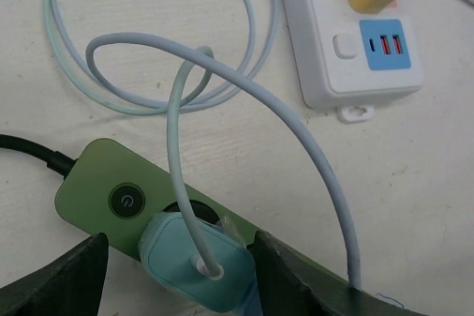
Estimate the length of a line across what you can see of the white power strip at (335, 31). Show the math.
Actual size ≈ 7.8 cm
Edge pixels: (292, 41), (407, 17)
Apparent size = √((407 - 292)² + (41 - 17)²) = 117 px
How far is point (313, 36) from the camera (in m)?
0.22
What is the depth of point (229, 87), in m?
0.23
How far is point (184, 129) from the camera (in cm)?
21.9
